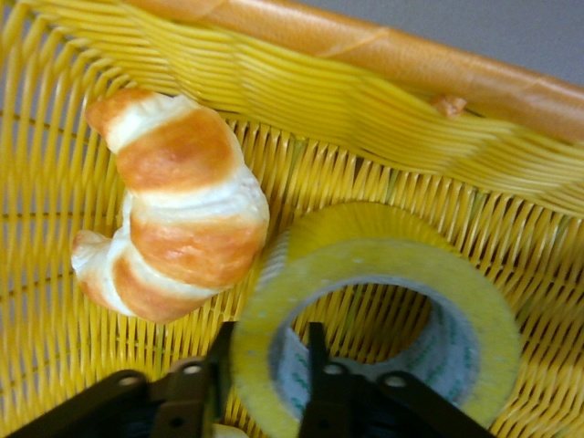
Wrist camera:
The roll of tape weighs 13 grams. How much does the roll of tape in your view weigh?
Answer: The roll of tape weighs 13 grams.
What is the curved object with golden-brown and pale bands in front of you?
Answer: A croissant
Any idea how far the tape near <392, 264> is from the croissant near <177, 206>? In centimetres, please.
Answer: 7.8 cm.
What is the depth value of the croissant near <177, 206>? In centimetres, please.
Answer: 12.3 cm.
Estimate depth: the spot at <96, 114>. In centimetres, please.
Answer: 13.5 cm.
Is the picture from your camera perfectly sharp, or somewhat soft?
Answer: Somewhat soft
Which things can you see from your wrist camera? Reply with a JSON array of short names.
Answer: ["croissant", "roll of tape", "yellow woven basket", "black gripper fingers"]
